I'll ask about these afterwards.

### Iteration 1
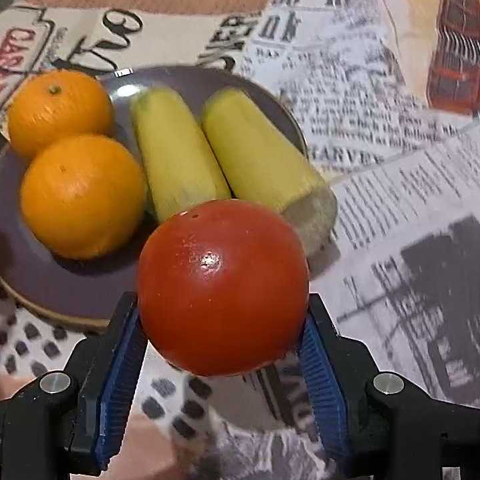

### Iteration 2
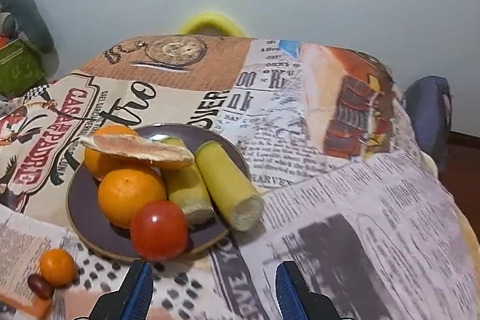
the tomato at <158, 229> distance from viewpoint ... 22.5cm
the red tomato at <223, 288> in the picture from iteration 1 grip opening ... 4.4cm
